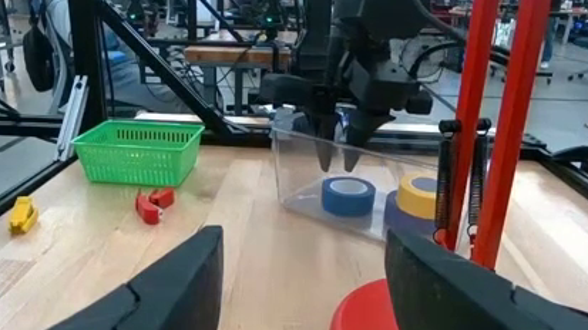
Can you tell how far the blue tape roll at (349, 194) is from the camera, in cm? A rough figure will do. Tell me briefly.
49 cm from the camera.
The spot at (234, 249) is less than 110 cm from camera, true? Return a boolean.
true
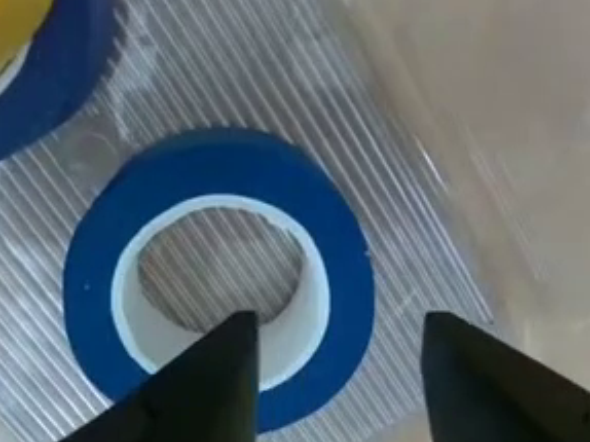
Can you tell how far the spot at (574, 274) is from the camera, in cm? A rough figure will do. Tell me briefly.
17 cm from the camera.
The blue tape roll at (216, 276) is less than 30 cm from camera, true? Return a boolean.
true
